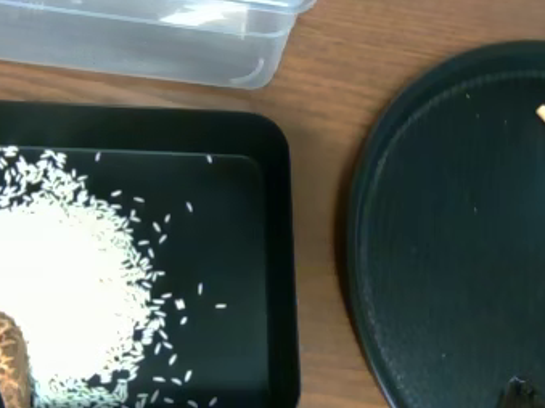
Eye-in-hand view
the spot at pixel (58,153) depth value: 33.1 cm
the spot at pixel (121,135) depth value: 33.2 cm
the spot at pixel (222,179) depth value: 34.4 cm
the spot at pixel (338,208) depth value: 35.4 cm
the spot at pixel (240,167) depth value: 34.9 cm
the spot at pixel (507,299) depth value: 34.7 cm
